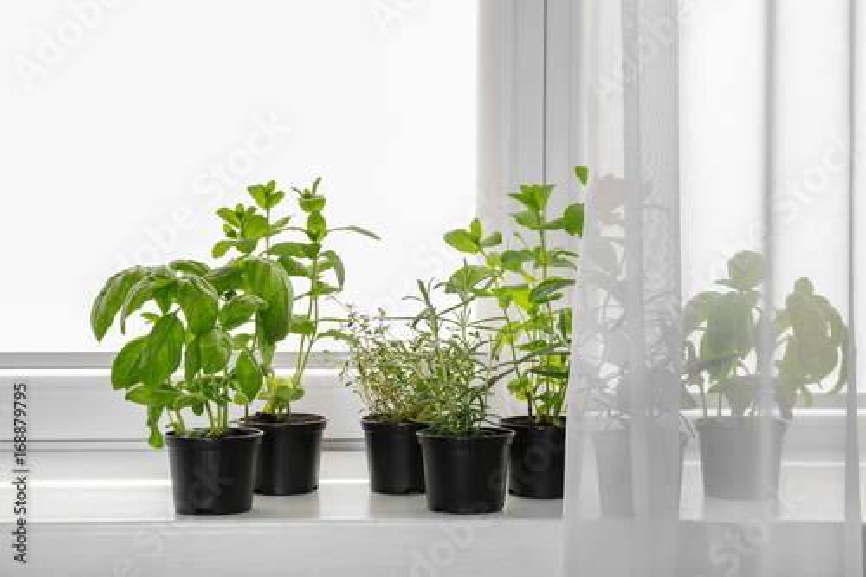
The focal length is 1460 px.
The camera is separated from the green leaf at pixel column 811, row 337 by 157cm.
The depth of the potted herb plant at pixel column 532, row 330 is 182cm.
In this image, the depth of the black plastic pot at pixel column 622, row 472 is roughly 157cm.
The real-world distance between the green leaf at pixel column 811, row 337 and the potted herb plant at pixel column 532, row 330 is approximately 38cm.
Pixel column 18, row 49 has a depth from the camera of 200cm.
When pixel column 359, row 111 and pixel column 792, row 479 are compared by distance to the camera, the closer is pixel column 792, row 479.
The additional distance from the camera to pixel column 501, row 175, beyond the pot rim at pixel column 215, row 439, is 35cm.
